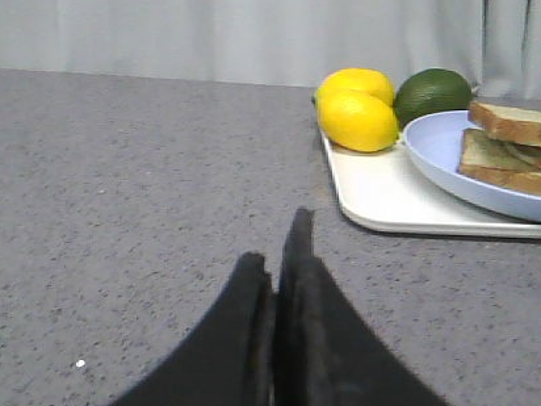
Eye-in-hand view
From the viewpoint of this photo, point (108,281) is 16.1 inches away.
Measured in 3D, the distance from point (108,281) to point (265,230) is 4.8 inches.
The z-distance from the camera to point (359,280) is 16.7 inches.
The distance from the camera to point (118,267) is 16.7 inches.
